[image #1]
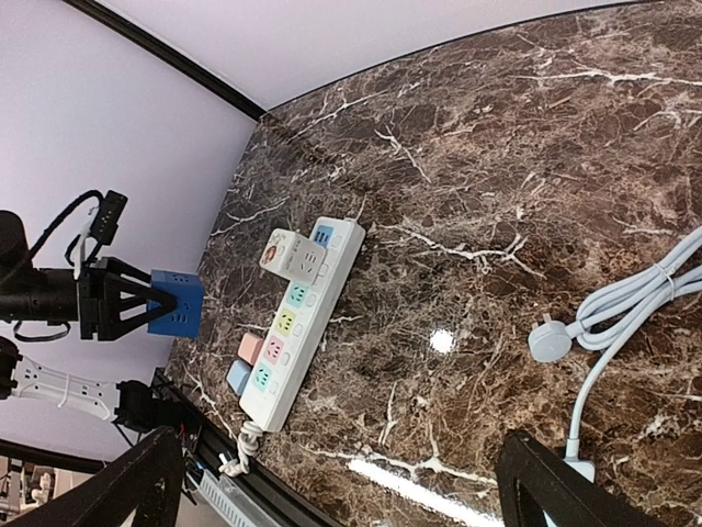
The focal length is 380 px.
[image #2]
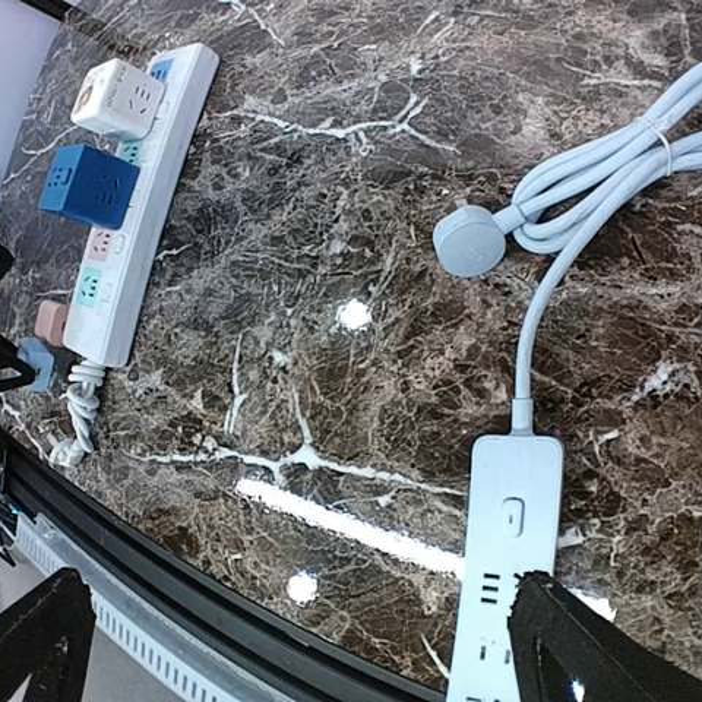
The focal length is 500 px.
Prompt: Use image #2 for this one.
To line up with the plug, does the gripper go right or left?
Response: right

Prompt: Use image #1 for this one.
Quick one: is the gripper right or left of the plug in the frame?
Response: left

